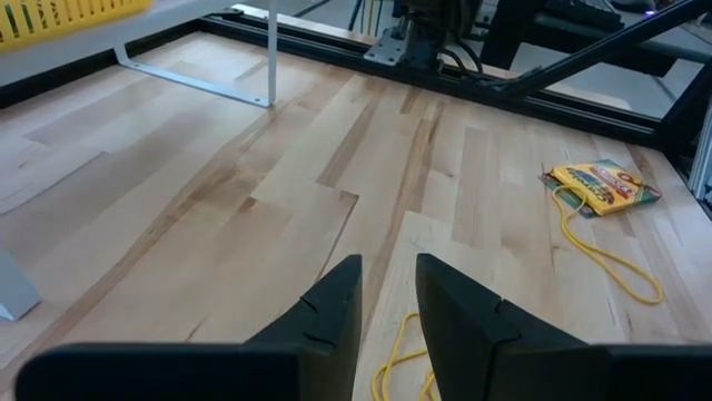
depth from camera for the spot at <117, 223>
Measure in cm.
26.7 centimeters
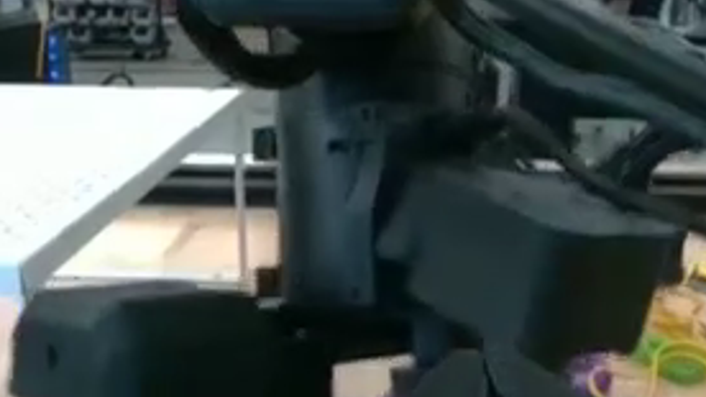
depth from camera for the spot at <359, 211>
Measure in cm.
19.8 centimeters
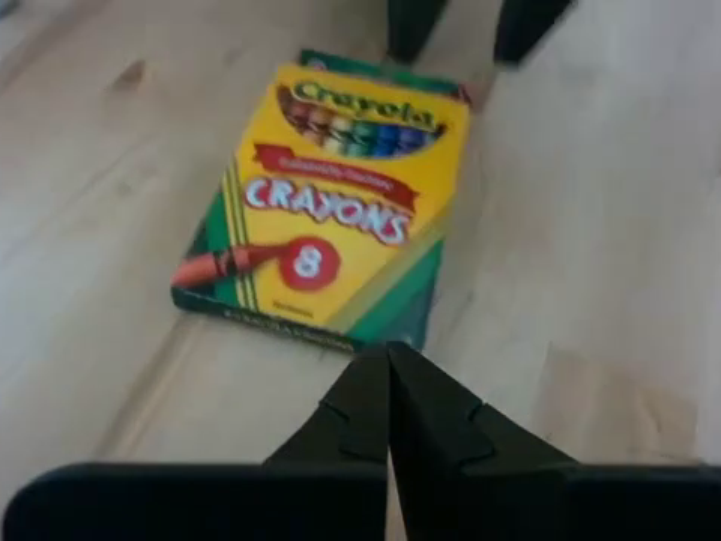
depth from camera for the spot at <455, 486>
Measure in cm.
6.0 centimeters
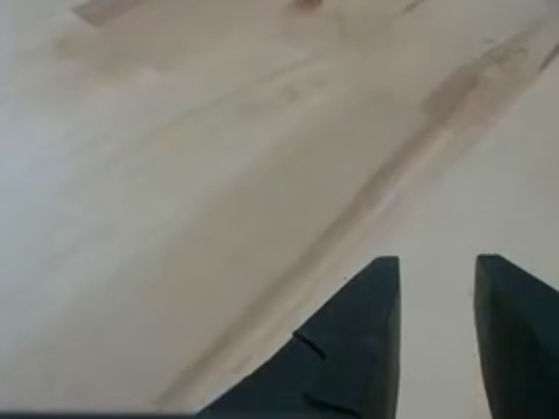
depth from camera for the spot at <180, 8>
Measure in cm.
22.4 centimeters
